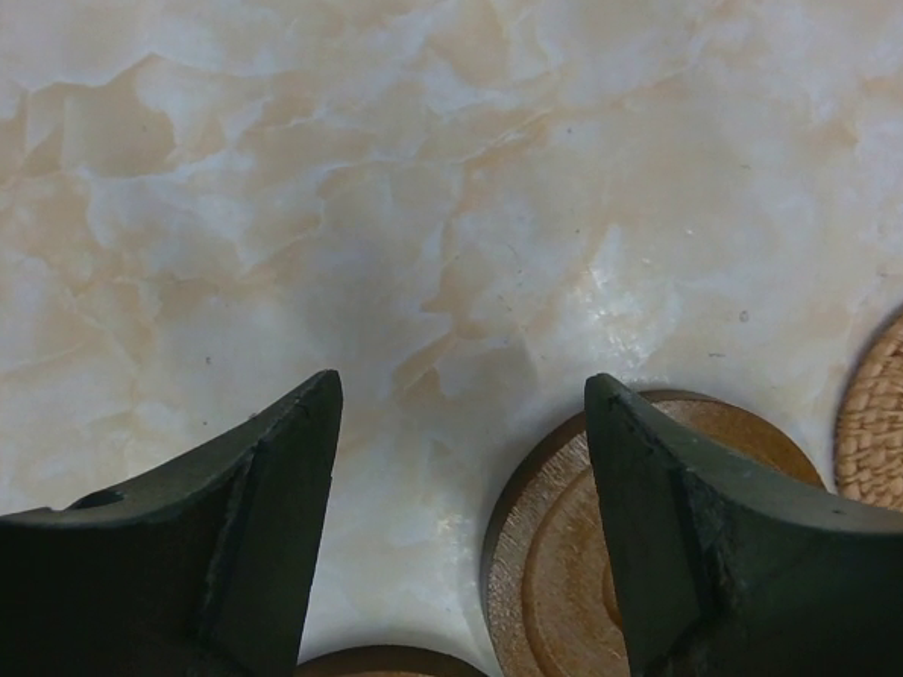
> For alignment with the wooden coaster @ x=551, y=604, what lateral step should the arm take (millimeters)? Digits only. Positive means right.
25
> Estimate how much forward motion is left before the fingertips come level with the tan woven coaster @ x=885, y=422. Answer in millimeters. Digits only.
12
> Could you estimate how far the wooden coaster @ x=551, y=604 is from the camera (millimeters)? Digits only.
167
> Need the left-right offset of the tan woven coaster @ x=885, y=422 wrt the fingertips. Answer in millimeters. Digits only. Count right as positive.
133
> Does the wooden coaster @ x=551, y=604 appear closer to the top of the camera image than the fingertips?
no
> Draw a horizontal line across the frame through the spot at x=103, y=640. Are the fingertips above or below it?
above
